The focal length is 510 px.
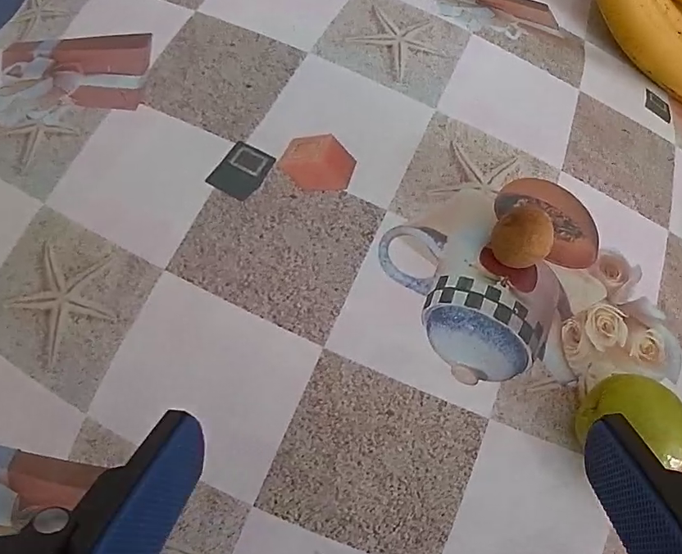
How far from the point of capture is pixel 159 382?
165 mm

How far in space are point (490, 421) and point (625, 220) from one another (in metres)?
0.121

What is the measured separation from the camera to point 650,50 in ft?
0.788

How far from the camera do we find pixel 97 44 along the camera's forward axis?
0.214 m

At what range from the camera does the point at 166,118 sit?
203 mm

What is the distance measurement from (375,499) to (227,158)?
0.142m

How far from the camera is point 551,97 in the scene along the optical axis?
23.4 cm

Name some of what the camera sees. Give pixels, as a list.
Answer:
- green fruit [636, 413]

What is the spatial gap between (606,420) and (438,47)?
7.99 inches

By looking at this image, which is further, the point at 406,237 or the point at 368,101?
the point at 368,101

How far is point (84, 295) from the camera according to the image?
0.565 feet

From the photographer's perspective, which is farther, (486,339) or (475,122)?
(475,122)

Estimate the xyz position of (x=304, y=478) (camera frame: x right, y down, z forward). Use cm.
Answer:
(-1.3, 6.7, 15.9)

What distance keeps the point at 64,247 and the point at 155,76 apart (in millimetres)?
90

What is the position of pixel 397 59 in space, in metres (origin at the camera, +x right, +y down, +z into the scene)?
(0.026, -0.106, 0.228)

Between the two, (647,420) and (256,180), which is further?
(256,180)

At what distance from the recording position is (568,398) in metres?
0.179

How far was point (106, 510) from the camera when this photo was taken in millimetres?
74
